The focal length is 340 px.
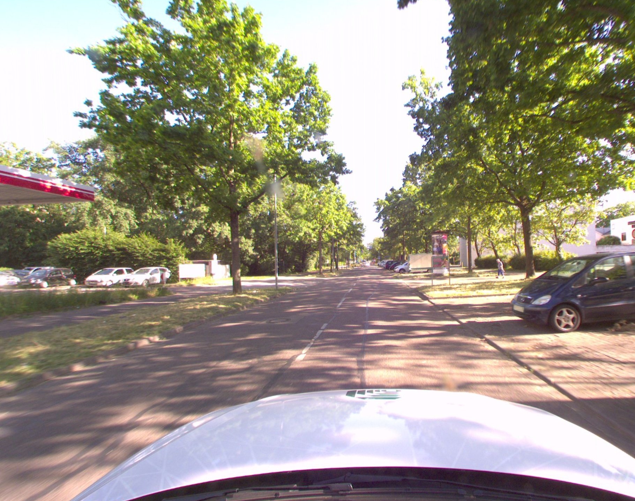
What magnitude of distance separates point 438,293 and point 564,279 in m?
7.70

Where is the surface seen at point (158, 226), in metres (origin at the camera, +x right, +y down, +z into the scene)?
(-18.67, -2.82, 44.57)

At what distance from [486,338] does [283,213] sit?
42.1 meters

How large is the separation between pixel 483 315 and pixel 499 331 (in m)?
2.13

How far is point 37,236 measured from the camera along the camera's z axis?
5257cm

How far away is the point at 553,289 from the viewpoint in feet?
21.2

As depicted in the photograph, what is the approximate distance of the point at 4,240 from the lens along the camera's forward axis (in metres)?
51.5

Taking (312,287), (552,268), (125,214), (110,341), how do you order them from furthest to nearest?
(125,214) → (312,287) → (110,341) → (552,268)

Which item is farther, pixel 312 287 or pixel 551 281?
pixel 312 287

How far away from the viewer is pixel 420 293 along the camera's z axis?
52.0 feet

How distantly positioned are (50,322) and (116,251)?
20.5 metres

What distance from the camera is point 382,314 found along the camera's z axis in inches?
392

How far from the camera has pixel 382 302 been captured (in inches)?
494

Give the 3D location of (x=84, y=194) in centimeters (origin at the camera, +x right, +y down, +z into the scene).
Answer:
(-1097, -263, 1839)

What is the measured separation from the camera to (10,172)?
15.4 m

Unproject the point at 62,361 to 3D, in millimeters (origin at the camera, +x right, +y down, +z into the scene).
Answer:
(-4367, 1940, 6642)

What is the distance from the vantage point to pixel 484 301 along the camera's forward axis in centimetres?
1145

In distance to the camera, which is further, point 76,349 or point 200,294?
point 200,294

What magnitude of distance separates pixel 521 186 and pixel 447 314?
9.80 m

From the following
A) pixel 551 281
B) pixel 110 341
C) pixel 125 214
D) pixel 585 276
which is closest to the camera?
pixel 585 276

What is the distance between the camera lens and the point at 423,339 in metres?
6.53

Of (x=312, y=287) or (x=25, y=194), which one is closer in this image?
(x=25, y=194)

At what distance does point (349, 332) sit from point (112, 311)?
1003cm
